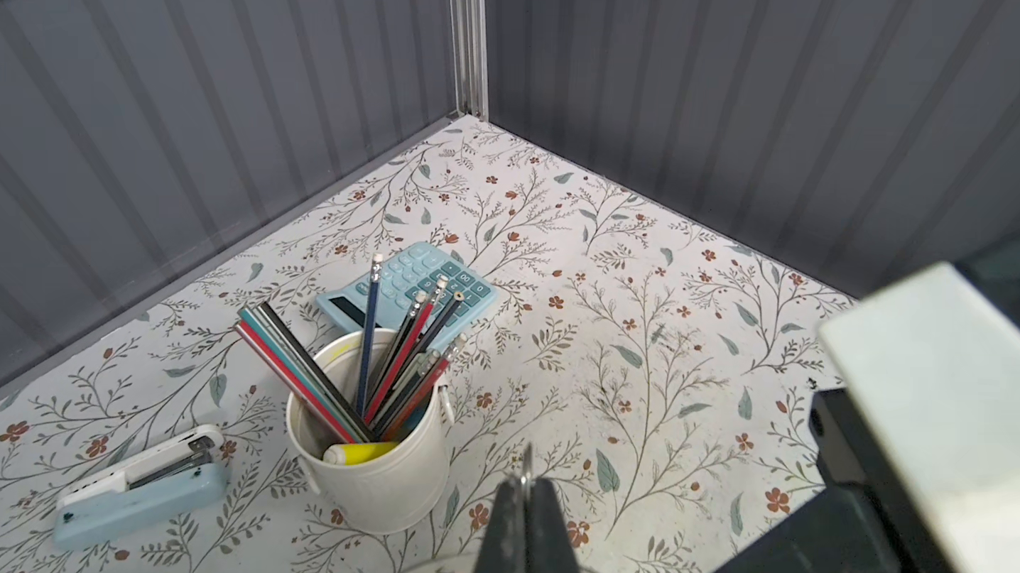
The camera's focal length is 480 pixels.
I need the width of the pale blue stapler.

about 0.049 m

which of the calculator and the pale blue stapler does the camera see from farther away

the calculator

How far off is the white cup from whoever took this picture?

about 0.311 m

